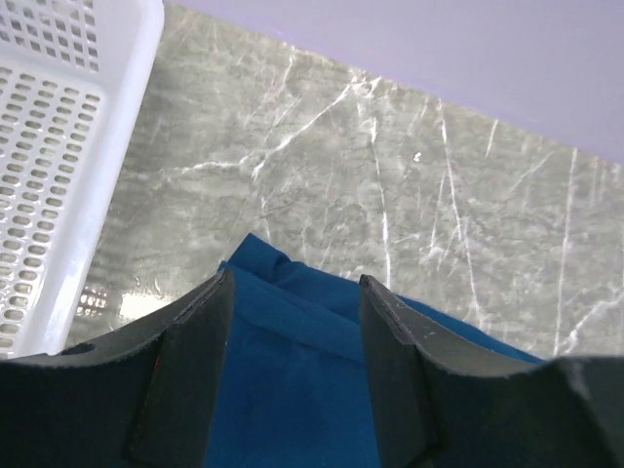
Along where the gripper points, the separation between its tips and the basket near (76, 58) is 22 centimeters.
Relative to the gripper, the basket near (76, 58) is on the left.
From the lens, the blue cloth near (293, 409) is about 32 centimeters away.
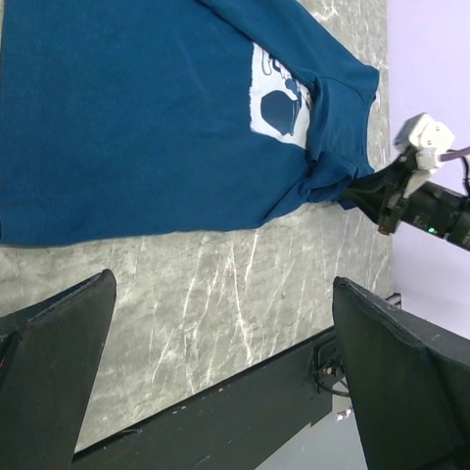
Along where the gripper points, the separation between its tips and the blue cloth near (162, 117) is 22 centimeters.
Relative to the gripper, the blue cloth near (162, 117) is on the left.
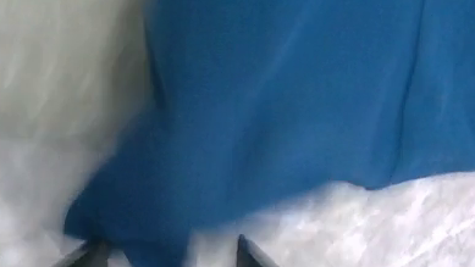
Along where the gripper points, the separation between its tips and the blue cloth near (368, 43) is 7 centimeters.
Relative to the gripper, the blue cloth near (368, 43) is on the right.
